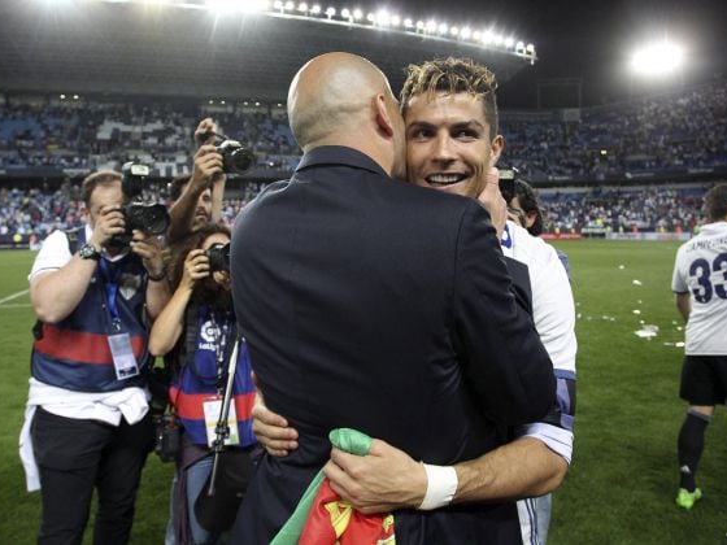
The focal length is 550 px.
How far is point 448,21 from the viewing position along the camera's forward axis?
1473 inches

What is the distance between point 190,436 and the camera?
2.64 metres

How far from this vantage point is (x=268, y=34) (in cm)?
3347

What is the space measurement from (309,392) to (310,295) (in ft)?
0.79

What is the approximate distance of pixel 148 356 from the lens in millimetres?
2858

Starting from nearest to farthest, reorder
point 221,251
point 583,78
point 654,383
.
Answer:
point 221,251 → point 654,383 → point 583,78

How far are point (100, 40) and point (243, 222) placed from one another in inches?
1485

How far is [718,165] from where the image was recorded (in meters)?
43.3

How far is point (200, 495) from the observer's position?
8.39 feet

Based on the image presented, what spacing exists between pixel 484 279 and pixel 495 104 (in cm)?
106

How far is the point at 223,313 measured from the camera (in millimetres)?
2742

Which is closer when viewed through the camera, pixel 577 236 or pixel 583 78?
pixel 577 236

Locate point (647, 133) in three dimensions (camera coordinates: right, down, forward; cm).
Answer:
(2561, -1261, 4988)

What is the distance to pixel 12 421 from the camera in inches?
224

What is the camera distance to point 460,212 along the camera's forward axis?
1.10 m

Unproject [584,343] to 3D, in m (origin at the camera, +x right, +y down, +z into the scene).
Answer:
(3.51, 1.12, 8.73)

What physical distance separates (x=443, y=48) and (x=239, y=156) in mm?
39051

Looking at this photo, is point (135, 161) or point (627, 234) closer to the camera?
point (135, 161)

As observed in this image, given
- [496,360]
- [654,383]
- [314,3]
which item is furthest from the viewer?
[314,3]

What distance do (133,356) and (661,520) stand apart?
3547 mm

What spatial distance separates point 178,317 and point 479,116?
1.67 m

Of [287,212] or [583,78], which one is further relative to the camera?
[583,78]

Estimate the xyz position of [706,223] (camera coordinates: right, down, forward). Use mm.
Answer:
(2580, -366, 4157)
